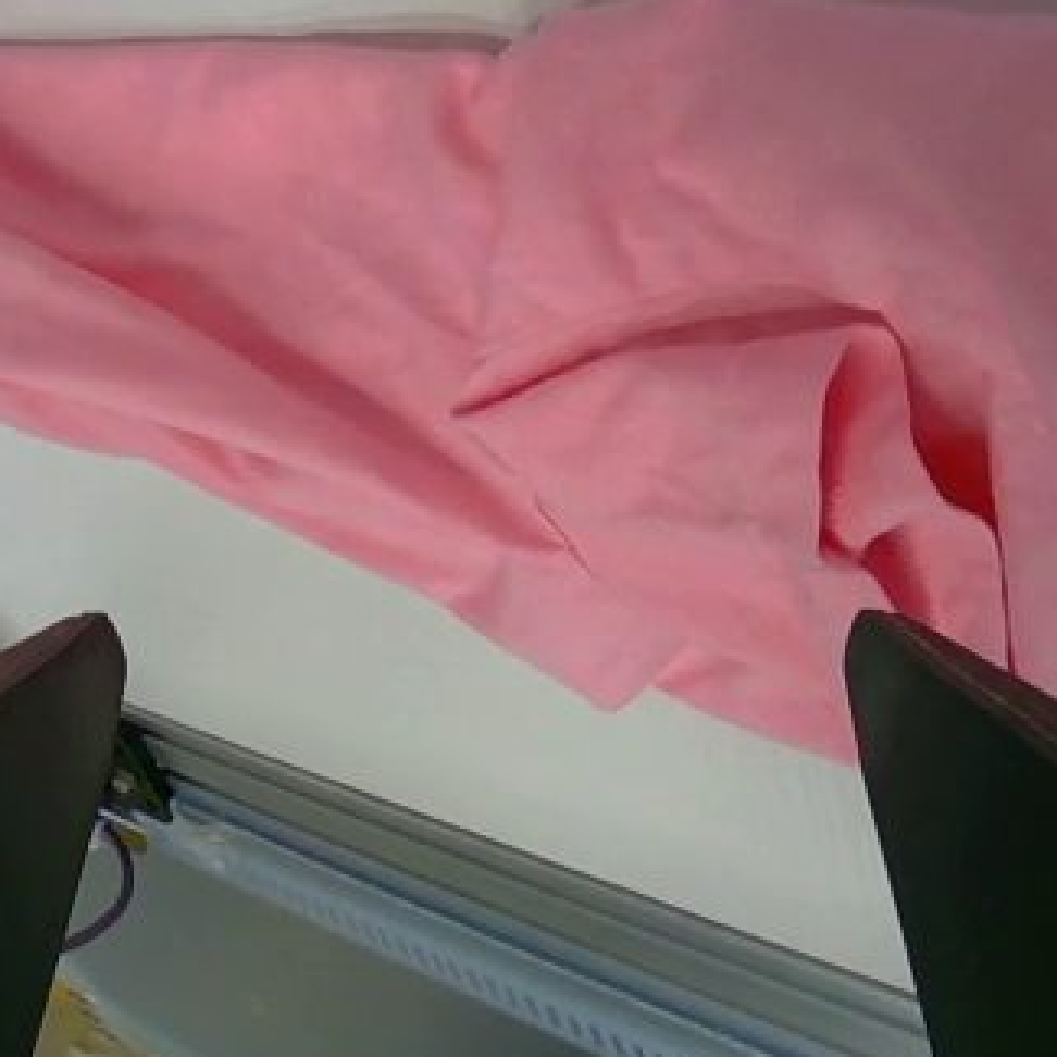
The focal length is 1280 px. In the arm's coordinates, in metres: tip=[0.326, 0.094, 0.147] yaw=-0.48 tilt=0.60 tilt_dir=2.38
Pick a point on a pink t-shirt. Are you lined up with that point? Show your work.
Pink t-shirt: at (748, 318)
Going straight down, the gripper lands at: (825, 249)
Error right in the picture ≈ -0.013 m
Error up in the picture ≈ -0.019 m
Picture right, in the arm's axes = (cos(yaw), sin(yaw)) = (cos(-0.48), sin(-0.48)) = (0.887, -0.462)
Picture up, in the arm's axes = (-sin(yaw), cos(yaw)) = (0.462, 0.887)
Move = error right * picture right + error up * picture up = -0.013 * (0.887, -0.462) + (-0.019) * (0.462, 0.887) = (-0.020, -0.011) m
Target = tip + move = (0.326, 0.094) + (-0.020, -0.011) = (0.306, 0.083) m
Length of the move = sqrt((-0.020)^2 + (-0.011)^2) = 0.023 m
Lined up (within 0.02 m)? 0.023 >= 0.02, so no
